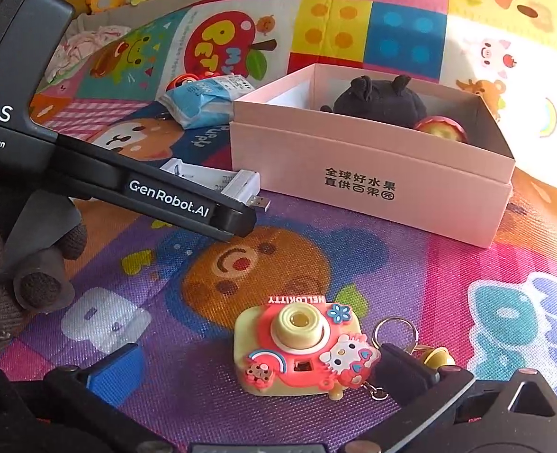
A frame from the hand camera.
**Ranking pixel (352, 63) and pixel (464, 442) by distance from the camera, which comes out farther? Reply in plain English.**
Of the pair pixel (352, 63) and pixel (464, 442), the one farther out is pixel (352, 63).

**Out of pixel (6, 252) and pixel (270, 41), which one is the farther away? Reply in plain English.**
Between pixel (6, 252) and pixel (270, 41), the object deeper in the scene is pixel (270, 41).

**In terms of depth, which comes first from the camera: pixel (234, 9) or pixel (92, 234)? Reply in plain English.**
Comparing pixel (234, 9) and pixel (92, 234), the smaller distance from the camera belongs to pixel (92, 234).

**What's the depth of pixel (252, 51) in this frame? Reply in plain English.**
From where the picture was taken, pixel (252, 51) is about 46.2 cm away.

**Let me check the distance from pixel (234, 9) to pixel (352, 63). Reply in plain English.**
The distance from pixel (234, 9) to pixel (352, 63) is 20.6 cm.

